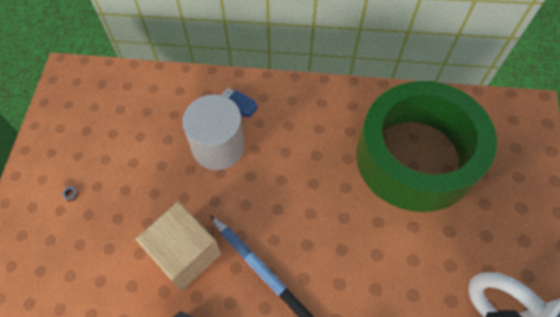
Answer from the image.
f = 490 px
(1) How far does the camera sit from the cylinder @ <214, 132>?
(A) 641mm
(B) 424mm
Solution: B
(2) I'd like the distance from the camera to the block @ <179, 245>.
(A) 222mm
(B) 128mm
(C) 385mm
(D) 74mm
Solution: C
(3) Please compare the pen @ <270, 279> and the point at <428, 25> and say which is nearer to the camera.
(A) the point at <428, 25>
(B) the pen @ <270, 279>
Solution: B
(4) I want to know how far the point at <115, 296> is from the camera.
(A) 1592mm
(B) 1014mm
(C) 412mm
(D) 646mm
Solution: C
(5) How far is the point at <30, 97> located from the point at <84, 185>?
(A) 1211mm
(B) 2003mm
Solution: A
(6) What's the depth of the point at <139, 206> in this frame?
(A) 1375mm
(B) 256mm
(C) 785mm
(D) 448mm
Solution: D
